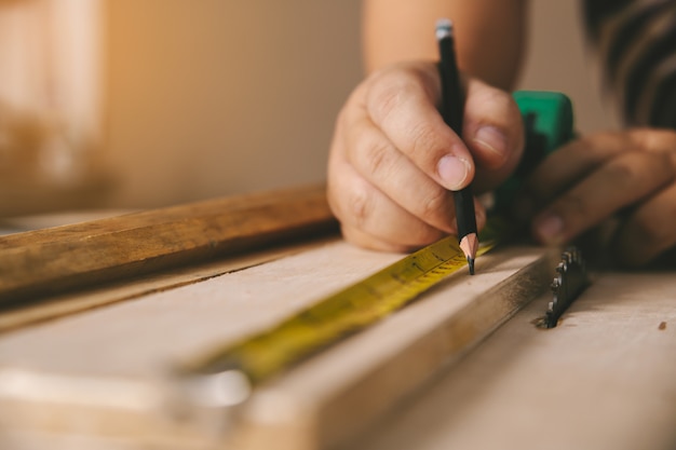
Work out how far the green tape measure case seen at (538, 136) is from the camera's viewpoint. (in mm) around 551 mm
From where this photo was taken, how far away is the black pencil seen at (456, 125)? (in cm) around 46.2 cm
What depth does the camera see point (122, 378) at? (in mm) around 293 mm
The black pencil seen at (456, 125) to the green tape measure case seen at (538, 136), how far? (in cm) around 10.3 cm
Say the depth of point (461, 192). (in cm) around 43.2 cm
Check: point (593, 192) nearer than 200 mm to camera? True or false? false
